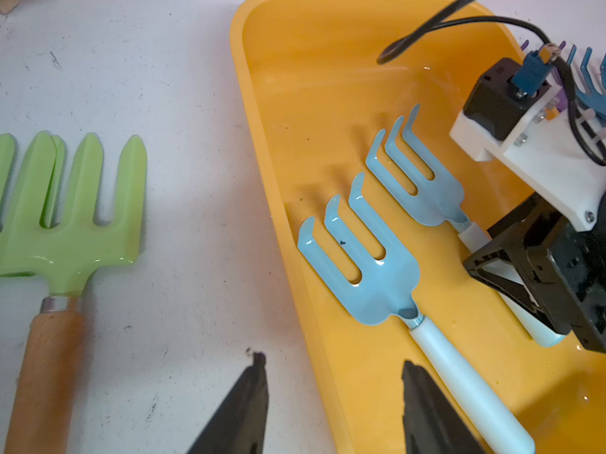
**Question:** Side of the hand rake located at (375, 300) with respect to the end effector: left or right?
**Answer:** Measured against the claw, the hand rake located at (375, 300) lies right.

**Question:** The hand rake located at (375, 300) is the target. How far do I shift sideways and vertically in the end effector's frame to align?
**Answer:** In the gripper's own frame, pointing the fingers straight at the hand rake located at (375, 300) calls for a shift of 1.2 in to the right and 3.2 in down.

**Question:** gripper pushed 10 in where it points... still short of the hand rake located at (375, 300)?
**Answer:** No.

